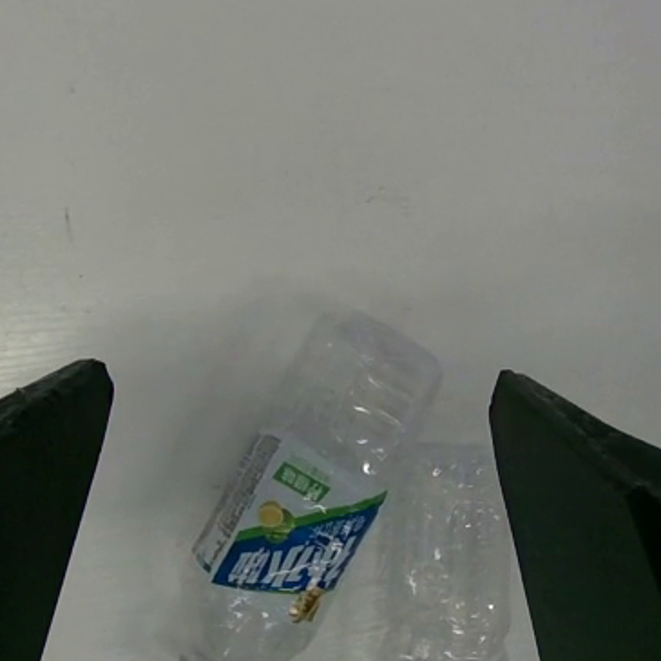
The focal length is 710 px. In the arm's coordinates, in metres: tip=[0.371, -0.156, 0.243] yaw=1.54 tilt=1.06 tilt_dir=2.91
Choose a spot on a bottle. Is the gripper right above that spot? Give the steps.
Bottle: at (287, 527)
Going straight down, the gripper lands at: (170, 391)
Offset right in the image ≈ 0.044 m
Offset up in the image ≈ -0.058 m
Image right, in the arm's axes = (cos(yaw), sin(yaw)) = (cos(1.54), sin(1.54)) = (0.031, 1.000)
Image up, in the arm's axes = (-sin(yaw), cos(yaw)) = (-1.000, 0.031)
Move = offset right × image right + offset up × image up = 0.044 × (0.031, 1.000) + (-0.058) × (-1.000, 0.031) = (0.059, 0.042) m
Goal = tip + move = (0.371, -0.156) + (0.059, 0.042) = (0.430, -0.114) m
Length of the move = √(0.059² + 0.042²) = 0.072 m
Lined up (within 0.02 m)? 0.072 ≥ 0.02, so no
